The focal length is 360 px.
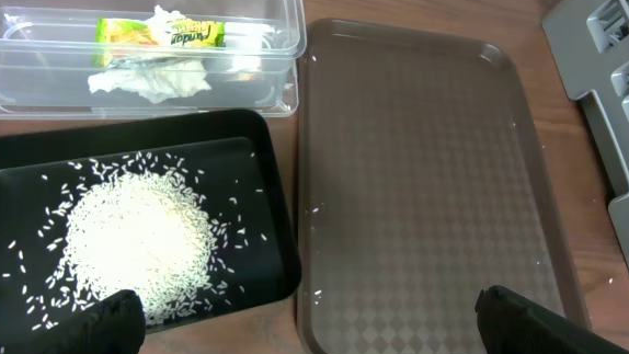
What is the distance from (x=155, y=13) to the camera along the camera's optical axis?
15.24 inches

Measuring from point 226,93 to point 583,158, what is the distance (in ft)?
1.507

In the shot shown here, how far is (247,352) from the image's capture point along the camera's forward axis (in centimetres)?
30.3

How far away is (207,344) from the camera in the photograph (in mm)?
299

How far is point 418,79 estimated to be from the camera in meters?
0.462

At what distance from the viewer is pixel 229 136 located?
1.231 feet

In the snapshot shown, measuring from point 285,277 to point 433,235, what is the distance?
0.164 metres

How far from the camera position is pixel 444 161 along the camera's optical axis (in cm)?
42.0

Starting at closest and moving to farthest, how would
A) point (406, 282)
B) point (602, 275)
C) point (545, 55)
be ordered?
point (406, 282), point (602, 275), point (545, 55)

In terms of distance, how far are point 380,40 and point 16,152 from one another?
1.383 feet

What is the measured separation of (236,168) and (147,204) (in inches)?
3.59

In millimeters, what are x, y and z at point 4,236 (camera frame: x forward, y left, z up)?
(299, 268, -51)

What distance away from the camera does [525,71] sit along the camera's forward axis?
1.675 feet

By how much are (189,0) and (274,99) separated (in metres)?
0.149

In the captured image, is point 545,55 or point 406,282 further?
point 545,55

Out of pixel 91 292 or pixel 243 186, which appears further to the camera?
pixel 243 186

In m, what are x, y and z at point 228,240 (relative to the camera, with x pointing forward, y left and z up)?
(0.335, 0.081, -0.060)

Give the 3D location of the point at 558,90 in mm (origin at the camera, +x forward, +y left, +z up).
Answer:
(509, -347, 123)

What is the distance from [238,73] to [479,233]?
1.000 feet

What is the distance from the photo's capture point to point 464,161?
426 mm

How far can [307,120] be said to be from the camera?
1.330 ft

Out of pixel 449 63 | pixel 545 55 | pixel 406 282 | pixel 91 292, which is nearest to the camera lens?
pixel 91 292

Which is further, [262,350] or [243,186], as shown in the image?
[243,186]
